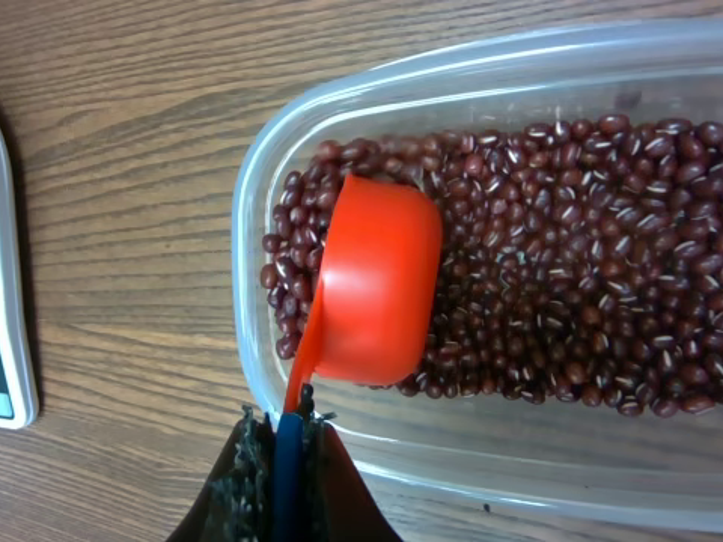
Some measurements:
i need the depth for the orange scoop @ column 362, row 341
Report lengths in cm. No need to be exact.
Looks like 13 centimeters.
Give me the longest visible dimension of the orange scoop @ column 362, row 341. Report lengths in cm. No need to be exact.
Approximately 6 centimeters.
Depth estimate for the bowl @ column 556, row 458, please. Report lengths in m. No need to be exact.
The camera is 0.19 meters from the bowl @ column 556, row 458.
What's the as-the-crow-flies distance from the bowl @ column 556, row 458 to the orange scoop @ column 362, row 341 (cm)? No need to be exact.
Roughly 11 centimeters.
